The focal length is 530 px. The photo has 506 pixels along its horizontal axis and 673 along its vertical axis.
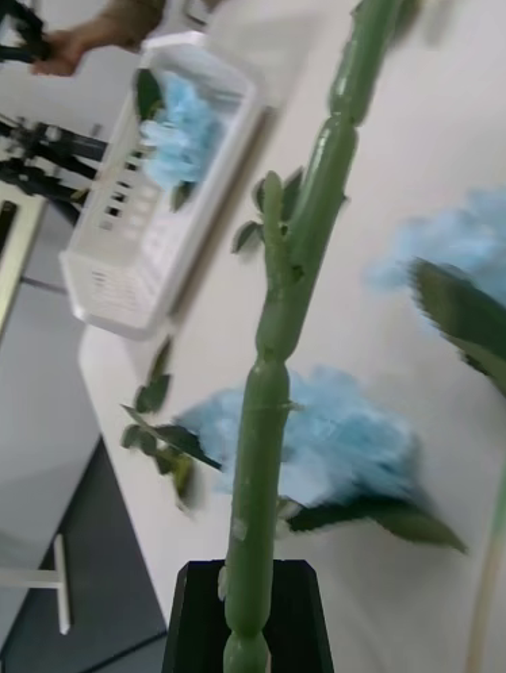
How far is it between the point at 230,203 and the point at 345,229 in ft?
0.790

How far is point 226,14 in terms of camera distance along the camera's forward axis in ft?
2.882

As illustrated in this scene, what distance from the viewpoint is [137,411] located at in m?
0.724

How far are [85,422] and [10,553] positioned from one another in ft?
3.348

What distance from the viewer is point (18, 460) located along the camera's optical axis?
2932 mm

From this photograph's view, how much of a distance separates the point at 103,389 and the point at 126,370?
9.1cm

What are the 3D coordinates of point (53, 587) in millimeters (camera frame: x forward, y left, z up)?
(2969, 1112, -1397)

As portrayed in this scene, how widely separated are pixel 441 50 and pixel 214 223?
0.345 meters

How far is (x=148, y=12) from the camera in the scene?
3.985 feet

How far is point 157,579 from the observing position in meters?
0.563

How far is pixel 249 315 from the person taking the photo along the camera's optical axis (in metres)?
0.547

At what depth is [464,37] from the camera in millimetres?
395

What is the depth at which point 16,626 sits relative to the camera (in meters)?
3.481

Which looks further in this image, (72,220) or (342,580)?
(72,220)

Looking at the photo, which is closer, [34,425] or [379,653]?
[379,653]

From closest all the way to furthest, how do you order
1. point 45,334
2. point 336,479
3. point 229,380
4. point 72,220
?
point 336,479
point 229,380
point 72,220
point 45,334

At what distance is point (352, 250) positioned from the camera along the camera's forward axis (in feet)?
1.442

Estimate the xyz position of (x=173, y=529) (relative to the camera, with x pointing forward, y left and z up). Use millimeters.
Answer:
(562, 83, -202)

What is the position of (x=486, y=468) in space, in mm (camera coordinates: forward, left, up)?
(297, -127, -72)

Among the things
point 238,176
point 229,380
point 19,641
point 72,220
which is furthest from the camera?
point 19,641

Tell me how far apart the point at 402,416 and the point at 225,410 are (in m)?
0.116

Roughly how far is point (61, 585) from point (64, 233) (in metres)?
1.948
